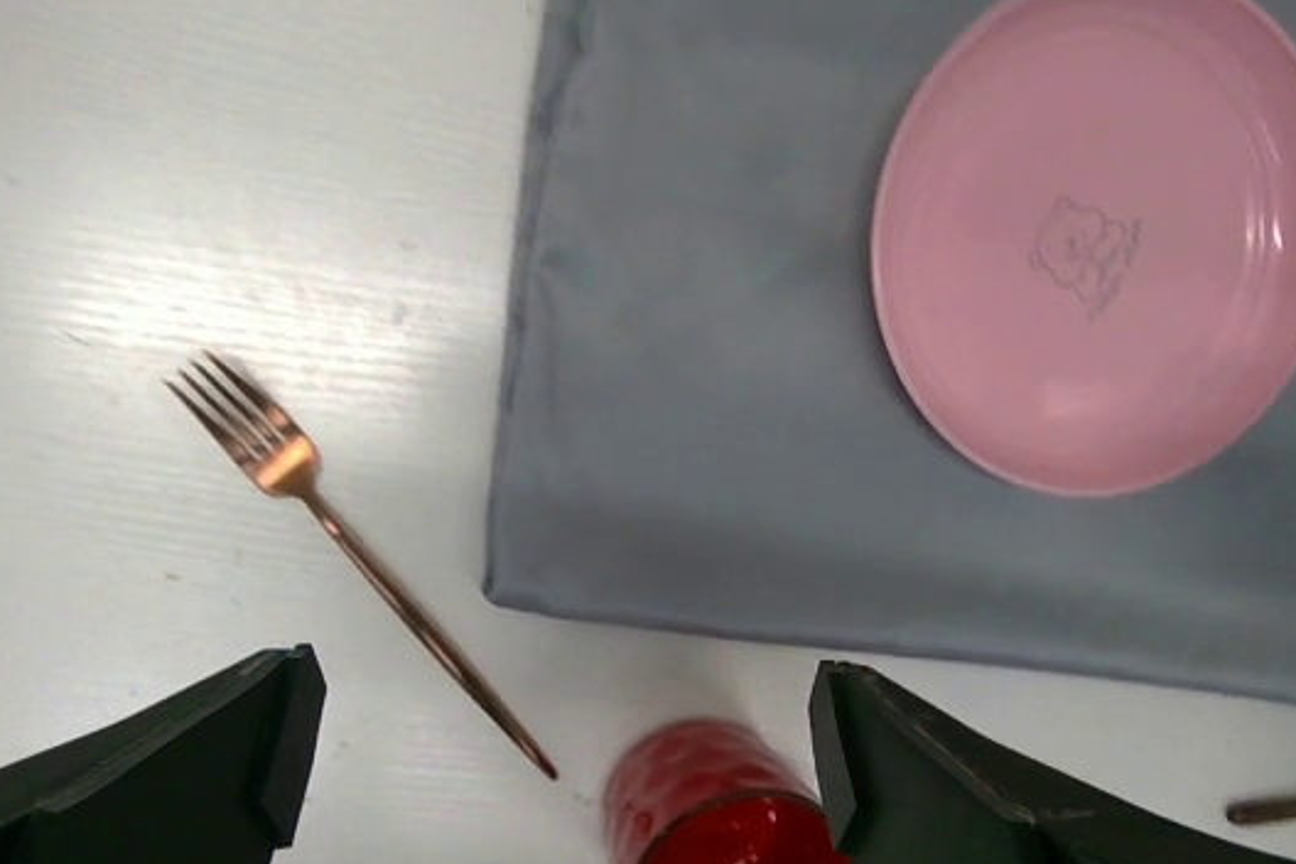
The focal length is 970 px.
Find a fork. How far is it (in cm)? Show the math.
Position in the image: (251, 428)
Endpoints: (192, 361), (546, 755)
Span in the image = √((546 − 192)² + (755 − 361)²) = 530 px
Real span ≈ 20.7 cm
Depth = focal length × real span ÷ span in the image = 970 × 20.7 ÷ 530 = 37.9 cm
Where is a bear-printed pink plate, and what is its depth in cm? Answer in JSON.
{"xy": [1108, 217], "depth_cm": 39.1}
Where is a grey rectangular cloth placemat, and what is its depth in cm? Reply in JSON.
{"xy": [722, 465], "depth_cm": 38.9}
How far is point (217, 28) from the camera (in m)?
0.34
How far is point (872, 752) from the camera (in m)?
0.13
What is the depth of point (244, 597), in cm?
37.5
